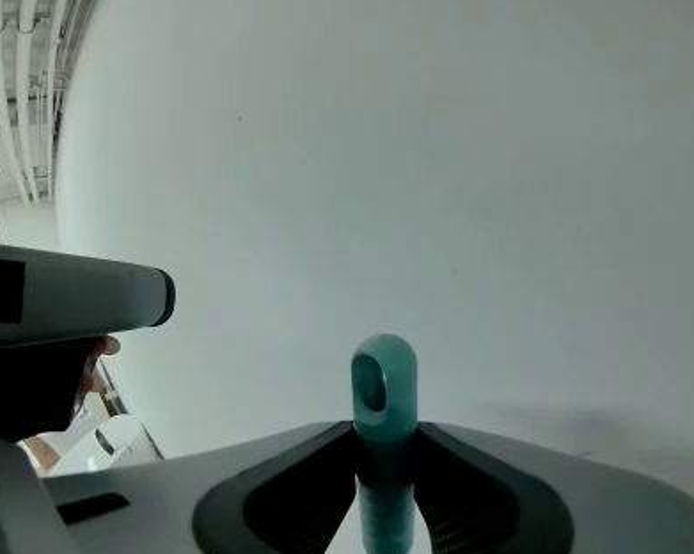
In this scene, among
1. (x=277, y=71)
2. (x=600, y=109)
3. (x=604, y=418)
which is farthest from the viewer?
(x=277, y=71)

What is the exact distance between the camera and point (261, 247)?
8.10 inches

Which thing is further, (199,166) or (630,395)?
(199,166)

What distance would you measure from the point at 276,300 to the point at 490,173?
0.172 meters

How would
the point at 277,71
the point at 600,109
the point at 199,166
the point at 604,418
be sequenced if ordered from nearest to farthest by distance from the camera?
the point at 600,109 < the point at 604,418 < the point at 277,71 < the point at 199,166

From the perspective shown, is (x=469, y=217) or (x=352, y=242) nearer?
(x=469, y=217)

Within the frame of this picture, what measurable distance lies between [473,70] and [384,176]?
70mm

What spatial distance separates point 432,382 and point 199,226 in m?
0.249

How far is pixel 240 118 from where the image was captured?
0.193m

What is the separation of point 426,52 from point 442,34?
0.012 metres

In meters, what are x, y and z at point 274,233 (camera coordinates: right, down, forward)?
(-0.053, -0.032, 0.195)

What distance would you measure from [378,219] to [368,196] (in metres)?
0.015

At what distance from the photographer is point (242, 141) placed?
19.6 cm

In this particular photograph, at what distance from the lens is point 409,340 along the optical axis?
0.152 metres

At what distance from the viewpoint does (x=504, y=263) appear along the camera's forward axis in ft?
0.372

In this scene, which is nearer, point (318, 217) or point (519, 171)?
point (519, 171)

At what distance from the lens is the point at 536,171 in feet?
0.314

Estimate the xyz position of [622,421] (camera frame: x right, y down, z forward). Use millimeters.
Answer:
(145, 80, 88)

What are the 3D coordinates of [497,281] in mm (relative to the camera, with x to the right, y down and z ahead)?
(73, 2, 117)

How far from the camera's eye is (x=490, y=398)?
0.130 m

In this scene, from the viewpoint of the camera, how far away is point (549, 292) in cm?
10.3

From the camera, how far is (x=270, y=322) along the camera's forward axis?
0.220 meters
